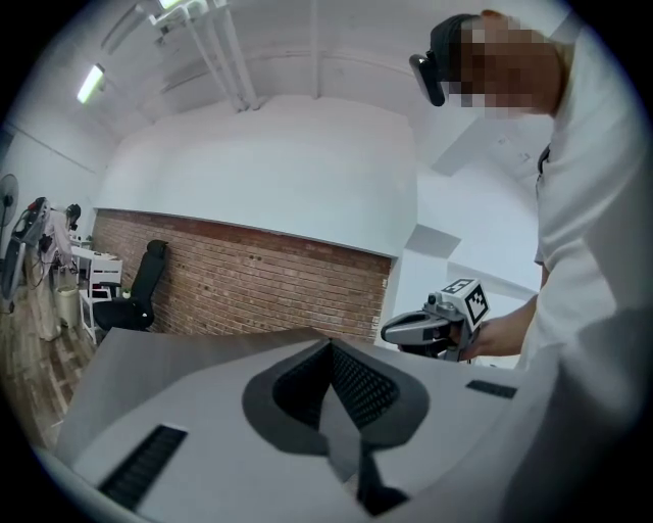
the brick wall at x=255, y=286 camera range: 46.4 in
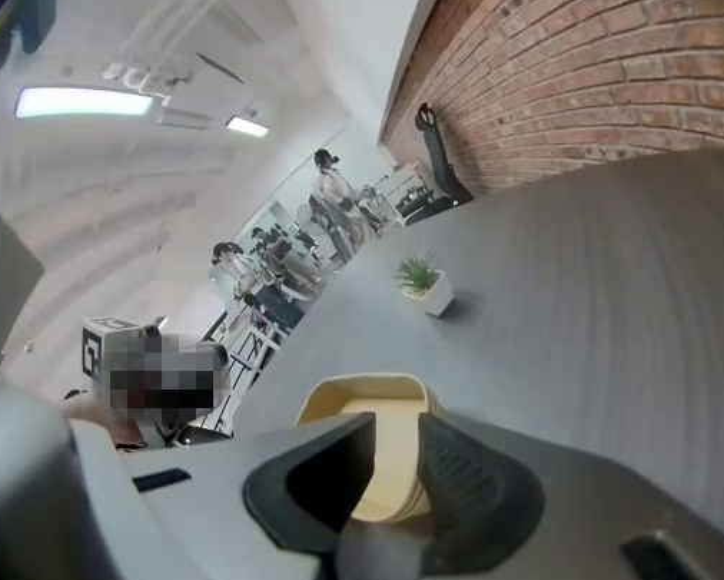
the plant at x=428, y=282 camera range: 10.8 in
